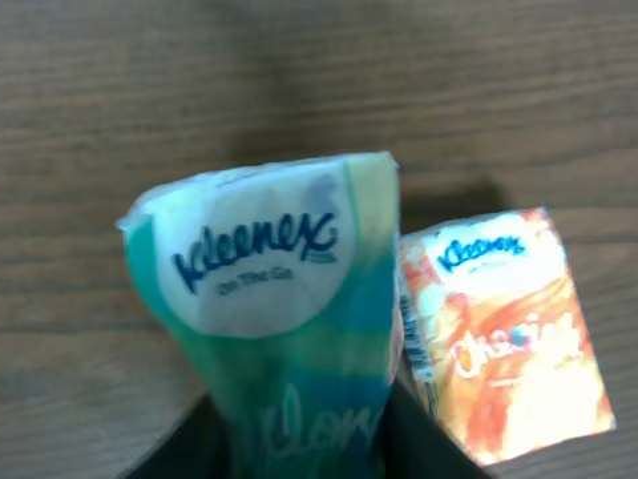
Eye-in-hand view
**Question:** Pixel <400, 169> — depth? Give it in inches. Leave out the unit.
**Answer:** 6.8

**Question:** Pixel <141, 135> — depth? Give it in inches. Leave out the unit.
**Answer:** 6.5

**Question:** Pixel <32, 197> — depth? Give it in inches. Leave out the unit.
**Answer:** 6.1

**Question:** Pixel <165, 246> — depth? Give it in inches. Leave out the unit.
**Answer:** 2.9

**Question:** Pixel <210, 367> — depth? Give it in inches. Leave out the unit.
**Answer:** 2.8

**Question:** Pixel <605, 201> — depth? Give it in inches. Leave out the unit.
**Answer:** 7.1

